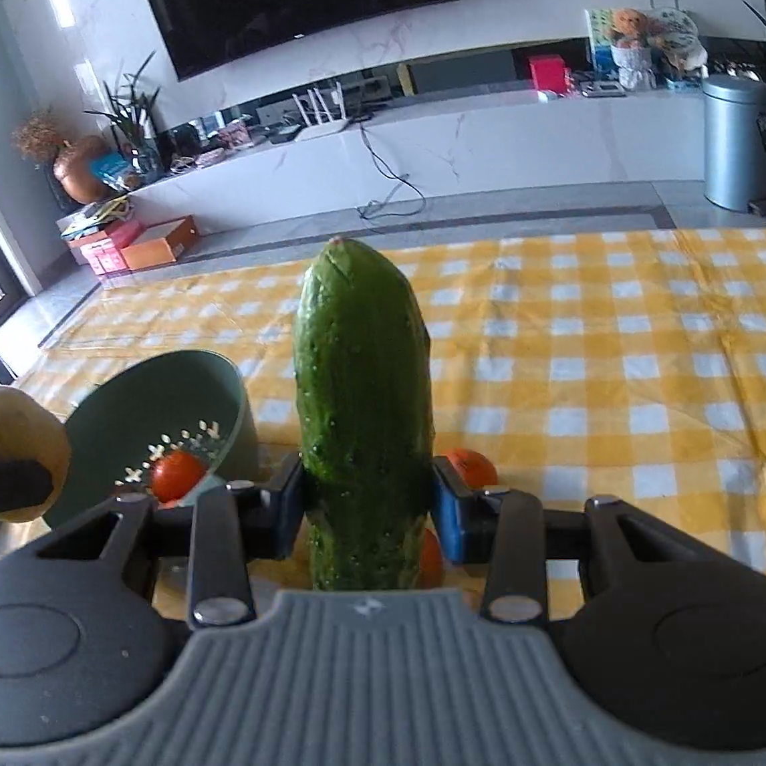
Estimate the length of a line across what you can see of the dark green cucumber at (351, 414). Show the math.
Physical size ≈ 3.3 cm
Edge pixels: (299, 417), (431, 411)
Size in pixels = sqrt((431 - 299)^2 + (417 - 411)^2) = 132 px
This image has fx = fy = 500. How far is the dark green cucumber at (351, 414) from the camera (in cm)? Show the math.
Depth = focal length * physical size / size in pixels = 500 * 3.3 / 132 = 12.5 cm
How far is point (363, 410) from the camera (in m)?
0.115
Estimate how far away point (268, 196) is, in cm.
192.5
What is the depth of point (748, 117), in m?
1.005
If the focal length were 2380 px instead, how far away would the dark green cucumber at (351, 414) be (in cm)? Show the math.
Depth = focal length * physical size / size in pixels = 2380 * 3.3 / 132 = 59.5 cm
